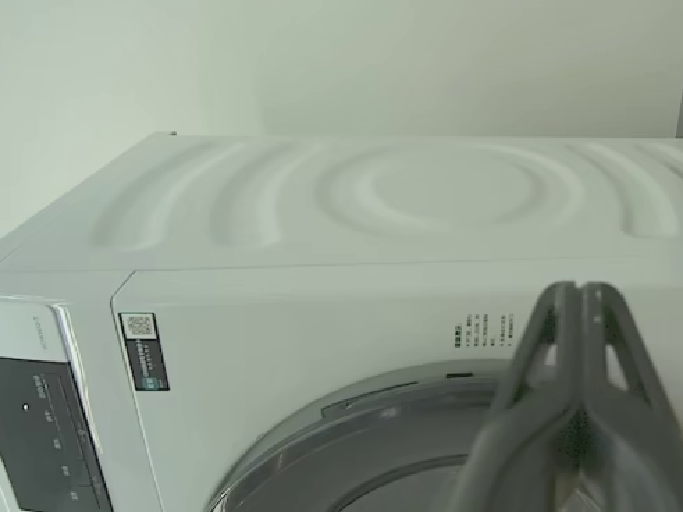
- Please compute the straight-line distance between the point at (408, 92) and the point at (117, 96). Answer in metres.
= 0.339
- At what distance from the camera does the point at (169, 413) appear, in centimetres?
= 46.0
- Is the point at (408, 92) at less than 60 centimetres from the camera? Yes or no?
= No.
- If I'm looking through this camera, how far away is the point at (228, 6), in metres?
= 0.837
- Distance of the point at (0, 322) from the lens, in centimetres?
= 46.3
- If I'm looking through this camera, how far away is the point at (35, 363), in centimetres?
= 46.9
